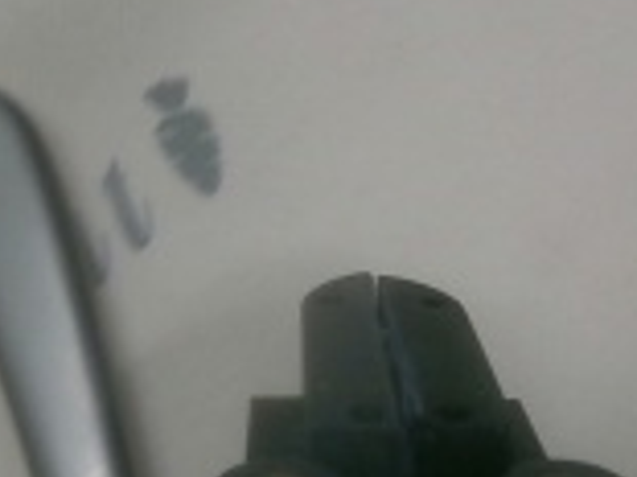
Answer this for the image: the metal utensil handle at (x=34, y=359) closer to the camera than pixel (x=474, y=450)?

No

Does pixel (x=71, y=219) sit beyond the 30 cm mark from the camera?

No

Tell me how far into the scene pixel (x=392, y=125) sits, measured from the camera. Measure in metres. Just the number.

0.133

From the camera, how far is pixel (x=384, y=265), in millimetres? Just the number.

124

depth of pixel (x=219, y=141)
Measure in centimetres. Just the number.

13.0

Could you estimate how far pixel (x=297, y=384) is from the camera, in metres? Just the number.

0.115

